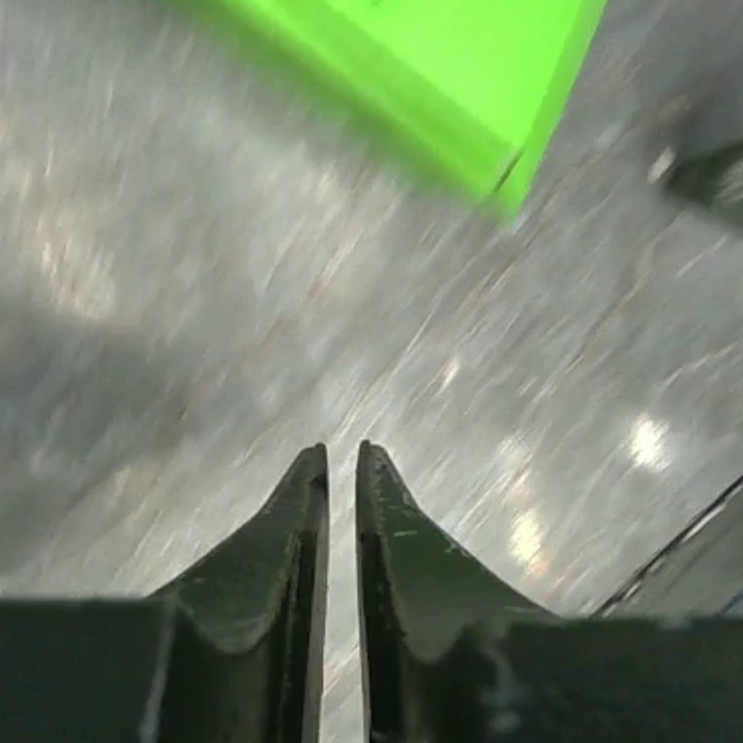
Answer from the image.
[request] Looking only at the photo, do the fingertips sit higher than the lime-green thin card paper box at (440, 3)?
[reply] Nope.
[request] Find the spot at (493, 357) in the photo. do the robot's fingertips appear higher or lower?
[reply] Lower.
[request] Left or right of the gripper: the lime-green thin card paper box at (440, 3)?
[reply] Right.
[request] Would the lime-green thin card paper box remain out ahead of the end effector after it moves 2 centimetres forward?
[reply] Yep.
